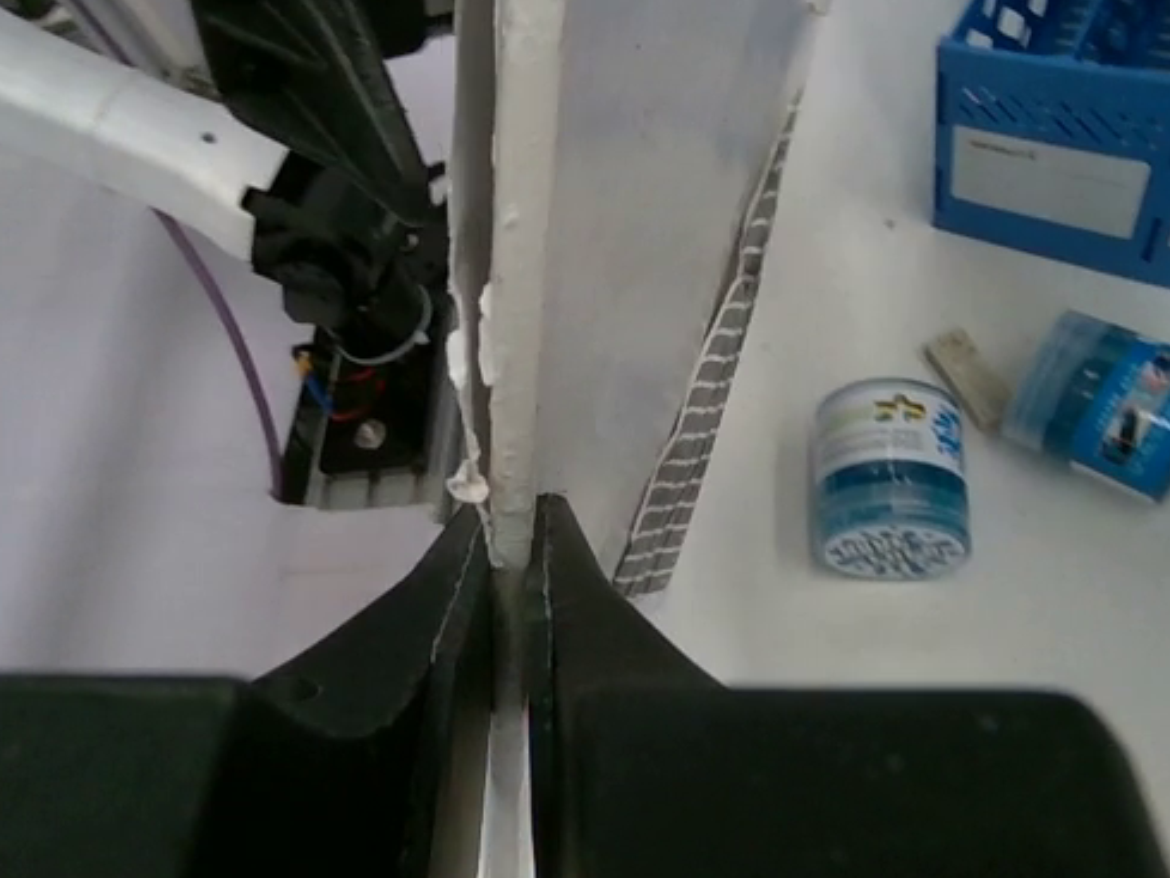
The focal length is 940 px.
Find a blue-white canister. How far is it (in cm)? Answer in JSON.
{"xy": [888, 479], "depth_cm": 38.9}
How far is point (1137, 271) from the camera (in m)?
0.464
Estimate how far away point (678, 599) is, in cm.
45.6
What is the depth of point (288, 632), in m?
0.512
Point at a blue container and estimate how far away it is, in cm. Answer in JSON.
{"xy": [1118, 403], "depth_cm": 37.9}
